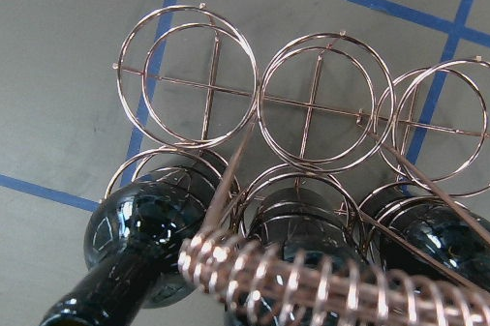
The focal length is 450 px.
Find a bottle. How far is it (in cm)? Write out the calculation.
Position in the image: (137, 229)
Opposite edges: (85, 238), (191, 289)
Span in the image = sqrt((191 - 85)^2 + (289 - 238)^2) = 118 px
Physical span: about 6.4 cm
Distance from the camera = focal length * physical span / span in the image = 450 * 6.4 / 118 = 24.4 cm
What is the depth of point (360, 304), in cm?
9.0
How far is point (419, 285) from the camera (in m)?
0.11
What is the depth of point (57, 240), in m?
0.41
